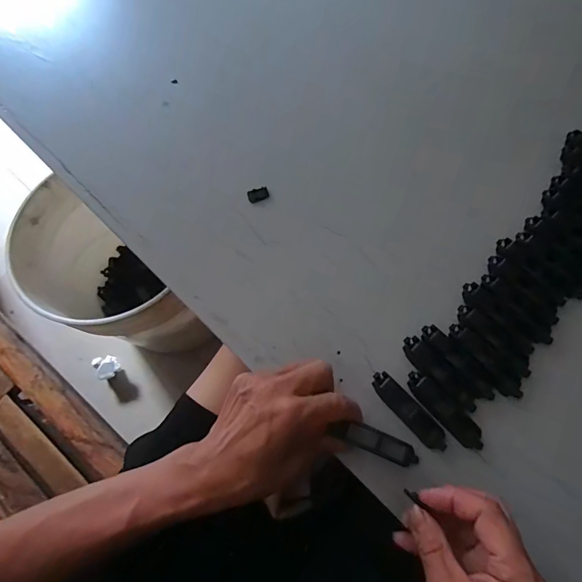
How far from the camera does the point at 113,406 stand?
0.905m

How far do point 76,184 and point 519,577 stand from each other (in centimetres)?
48.6

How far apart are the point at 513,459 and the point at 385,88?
404 millimetres

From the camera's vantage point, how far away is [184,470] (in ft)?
0.918

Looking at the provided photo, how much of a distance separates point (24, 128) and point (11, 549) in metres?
0.412

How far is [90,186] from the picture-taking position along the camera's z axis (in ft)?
1.367

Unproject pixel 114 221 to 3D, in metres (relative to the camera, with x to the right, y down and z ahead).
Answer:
(-0.175, -0.070, 0.393)

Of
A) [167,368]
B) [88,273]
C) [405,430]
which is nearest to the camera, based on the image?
[405,430]

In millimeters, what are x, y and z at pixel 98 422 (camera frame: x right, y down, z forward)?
(-280, 190, 592)

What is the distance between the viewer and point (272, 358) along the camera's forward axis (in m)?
0.347

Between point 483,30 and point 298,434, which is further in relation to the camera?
point 483,30

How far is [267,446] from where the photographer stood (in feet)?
0.863

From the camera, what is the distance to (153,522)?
0.272 metres

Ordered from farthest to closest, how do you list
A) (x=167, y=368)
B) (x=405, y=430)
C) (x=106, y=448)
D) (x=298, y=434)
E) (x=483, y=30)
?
(x=167, y=368)
(x=106, y=448)
(x=483, y=30)
(x=405, y=430)
(x=298, y=434)

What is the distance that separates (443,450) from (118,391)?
78.8cm

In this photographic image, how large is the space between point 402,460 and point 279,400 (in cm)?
12.5

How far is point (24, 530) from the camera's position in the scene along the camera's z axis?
0.929 feet

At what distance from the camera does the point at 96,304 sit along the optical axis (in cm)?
88.2

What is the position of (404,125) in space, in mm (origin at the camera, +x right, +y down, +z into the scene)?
(134, -196, 450)

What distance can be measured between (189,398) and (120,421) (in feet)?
1.819

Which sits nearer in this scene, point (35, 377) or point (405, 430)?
point (405, 430)

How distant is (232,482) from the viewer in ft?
0.875

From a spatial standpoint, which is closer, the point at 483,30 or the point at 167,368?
the point at 483,30
